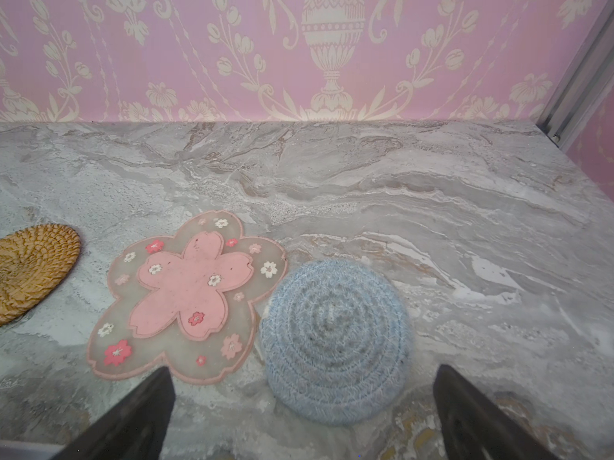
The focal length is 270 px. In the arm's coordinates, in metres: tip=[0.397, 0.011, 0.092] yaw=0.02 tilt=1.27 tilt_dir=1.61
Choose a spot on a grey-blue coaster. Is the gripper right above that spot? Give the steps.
Grey-blue coaster: at (334, 327)
Where the gripper would land: (308, 435)
Offset right in the picture ≈ 0.020 m
Offset up in the picture ≈ 0.058 m
Picture right, in the arm's axes = (cos(yaw), sin(yaw)) = (cos(0.02), sin(0.02)) = (1.000, 0.020)
Picture up, in the arm's axes = (-sin(yaw), cos(yaw)) = (-0.020, 1.000)
Move = offset right · picture right + offset up · picture up = 0.020 · (1.000, 0.020) + 0.058 · (-0.020, 1.000) = (0.019, 0.058) m
Target = tip + move = (0.397, 0.011) + (0.019, 0.058) = (0.416, 0.069) m
Length of the move = √(0.019² + 0.058²) = 0.061 m
Lined up (within 0.02 m)? 0.061 ≥ 0.02, so no
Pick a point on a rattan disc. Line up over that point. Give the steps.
Rattan disc: at (10, 275)
Where the gripper would land: (308, 435)
Offset right in the picture ≈ -0.259 m
Offset up in the picture ≈ 0.106 m
Picture right, in the arm's axes = (cos(yaw), sin(yaw)) = (cos(0.02), sin(0.02)) = (1.000, 0.020)
Picture up, in the arm's axes = (-sin(yaw), cos(yaw)) = (-0.020, 1.000)
Move = offset right · picture right + offset up · picture up = -0.259 · (1.000, 0.020) + 0.106 · (-0.020, 1.000) = (-0.261, 0.101) m
Target = tip + move = (0.397, 0.011) + (-0.261, 0.101) = (0.136, 0.112) m
Length of the move = √((-0.261)² + 0.101²) = 0.280 m
Lined up to begin with (within 0.02 m)? 0.280 ≥ 0.02, so no
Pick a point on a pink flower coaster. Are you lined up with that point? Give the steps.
Pink flower coaster: at (187, 282)
Where the gripper would land: (308, 435)
Offset right in the picture ≈ -0.098 m
Offset up in the picture ≈ 0.097 m
Picture right, in the arm's axes = (cos(yaw), sin(yaw)) = (cos(0.02), sin(0.02)) = (1.000, 0.020)
Picture up, in the arm's axes = (-sin(yaw), cos(yaw)) = (-0.020, 1.000)
Move = offset right · picture right + offset up · picture up = -0.098 · (1.000, 0.020) + 0.097 · (-0.020, 1.000) = (-0.100, 0.095) m
Target = tip + move = (0.397, 0.011) + (-0.100, 0.095) = (0.297, 0.106) m
Length of the move = √((-0.100)² + 0.095²) = 0.138 m
Lined up (within 0.02 m)? 0.138 ≥ 0.02, so no
